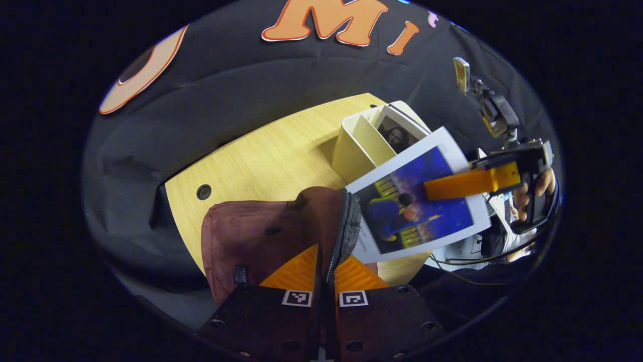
Looking at the spot at pixel column 236, row 91 and the spot at pixel column 330, row 305, what sits nearer the lens is the spot at pixel column 330, row 305.
Ranking the spot at pixel column 426, row 102 and the spot at pixel column 282, row 221 by depth, the farther comes out as the spot at pixel column 426, row 102.
The spot at pixel column 417, row 97 lies at roughly 93.0 cm from the camera.
The range from the camera to the spot at pixel column 276, row 190 is 46.1 cm.
The camera is separated from the spot at pixel column 432, row 108 by 88.8 cm.
